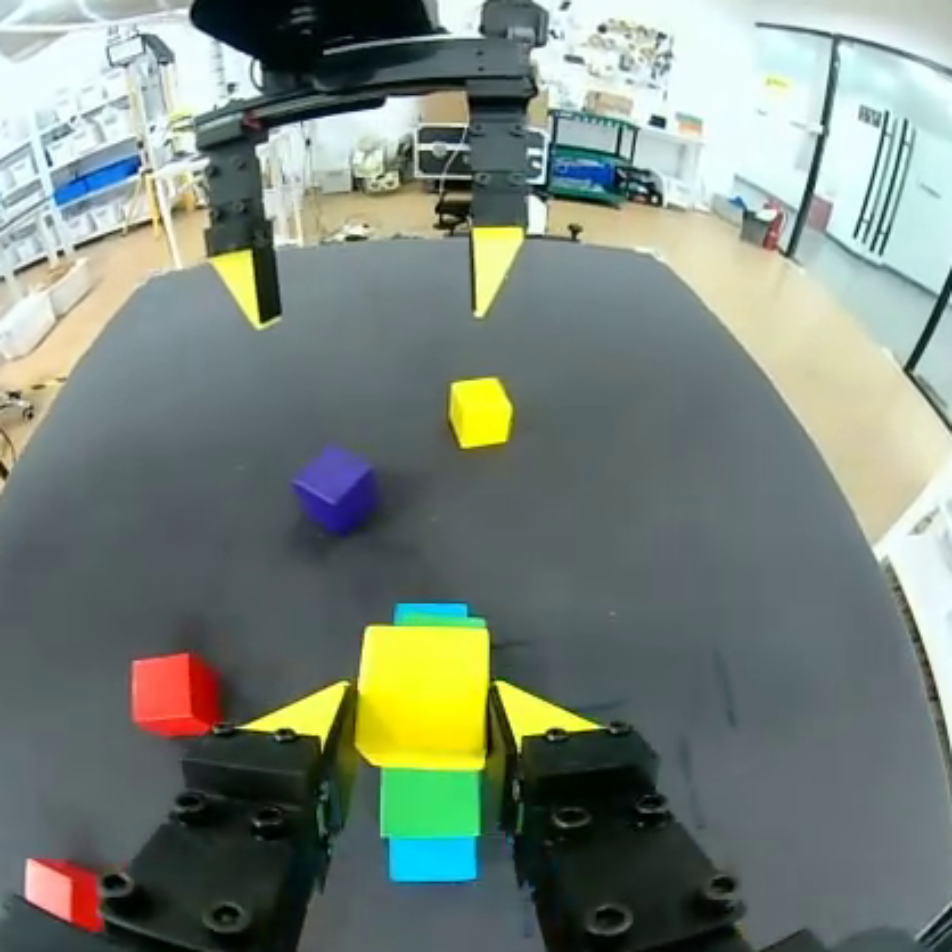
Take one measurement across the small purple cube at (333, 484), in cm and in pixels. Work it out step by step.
Physical size ≈ 4.2 cm
Opposite edges: (311, 462), (366, 517)
Size in the image = sqrt((366 - 311)^2 + (517 - 462)^2) = 78 px
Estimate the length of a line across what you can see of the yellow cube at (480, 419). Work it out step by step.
Physical size ≈ 4.1 cm
Opposite edges: (480, 379), (480, 445)
Size in the image = 445 - 379 = 66 px
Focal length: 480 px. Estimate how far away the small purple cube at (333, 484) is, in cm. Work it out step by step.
Depth = focal length * physical size / size in the image = 480 * 4.2 / 78 = 25.8 cm
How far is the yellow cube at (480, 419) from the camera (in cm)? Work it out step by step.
Depth = focal length * physical size / size in the image = 480 * 4.1 / 66 = 29.8 cm
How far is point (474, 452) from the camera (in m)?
0.298
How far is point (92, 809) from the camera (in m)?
0.155
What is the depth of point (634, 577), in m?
0.243
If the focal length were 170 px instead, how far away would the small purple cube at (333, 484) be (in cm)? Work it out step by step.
Depth = focal length * physical size / size in the image = 170 * 4.2 / 78 = 9.2 cm
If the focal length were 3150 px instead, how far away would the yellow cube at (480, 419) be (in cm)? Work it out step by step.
Depth = focal length * physical size / size in the image = 3150 * 4.1 / 66 = 195.7 cm
